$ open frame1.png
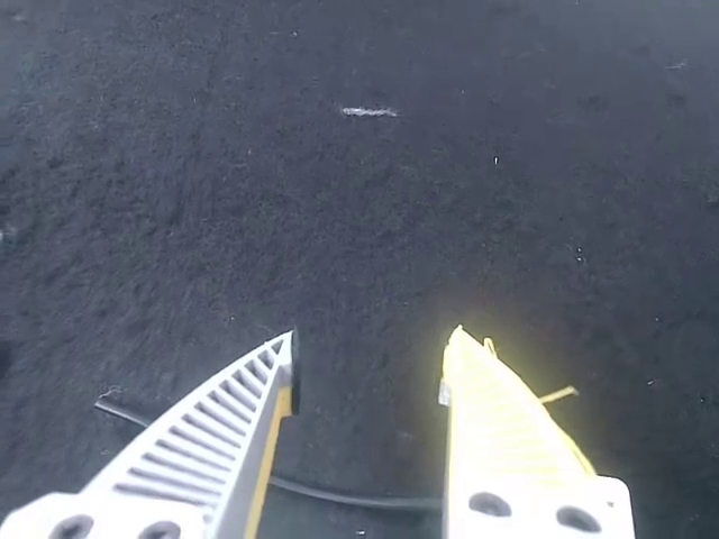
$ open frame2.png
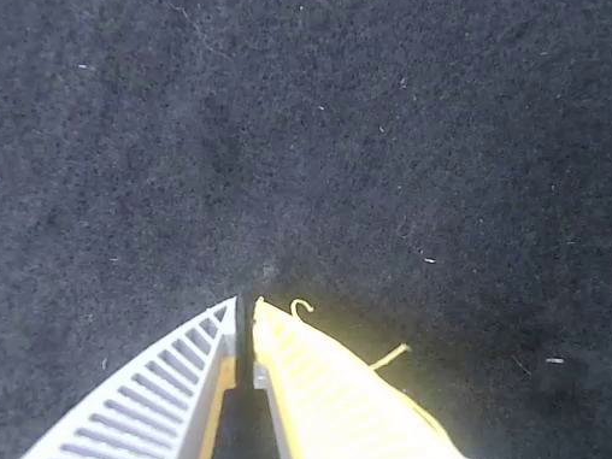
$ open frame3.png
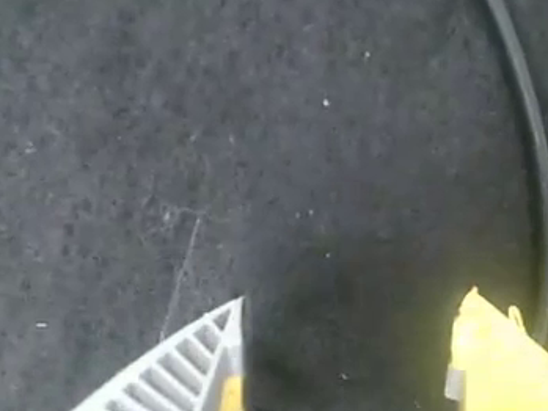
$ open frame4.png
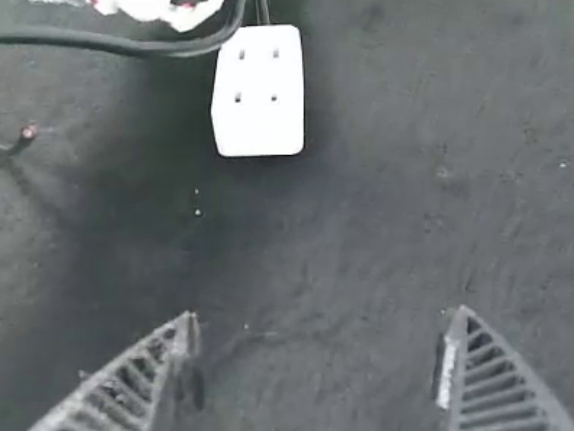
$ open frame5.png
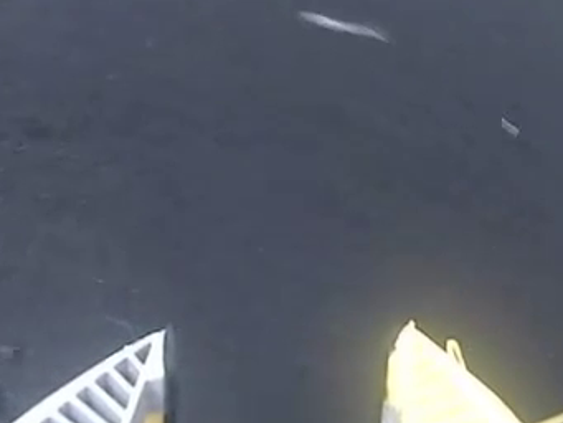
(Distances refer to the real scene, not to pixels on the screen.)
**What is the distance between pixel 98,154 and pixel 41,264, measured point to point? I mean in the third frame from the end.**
approx. 2.4 cm

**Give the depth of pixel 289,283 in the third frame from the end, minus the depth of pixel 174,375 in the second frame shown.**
4.3 cm

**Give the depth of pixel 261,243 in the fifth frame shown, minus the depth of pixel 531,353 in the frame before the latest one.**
5.0 cm

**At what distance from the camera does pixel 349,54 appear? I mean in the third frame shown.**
approx. 13.1 cm

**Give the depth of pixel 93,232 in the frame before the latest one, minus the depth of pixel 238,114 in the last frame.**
-4.4 cm

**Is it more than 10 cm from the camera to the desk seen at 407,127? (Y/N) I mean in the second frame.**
Y

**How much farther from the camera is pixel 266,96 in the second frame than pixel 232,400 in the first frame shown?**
3.4 cm

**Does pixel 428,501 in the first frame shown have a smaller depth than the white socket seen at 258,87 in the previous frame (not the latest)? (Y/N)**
Y

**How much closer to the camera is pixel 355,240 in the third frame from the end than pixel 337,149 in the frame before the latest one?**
9.5 cm

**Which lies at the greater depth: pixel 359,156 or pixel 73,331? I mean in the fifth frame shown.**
pixel 359,156

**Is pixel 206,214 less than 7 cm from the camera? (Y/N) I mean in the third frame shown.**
N

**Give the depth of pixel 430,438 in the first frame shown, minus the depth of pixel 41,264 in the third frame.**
5.9 cm

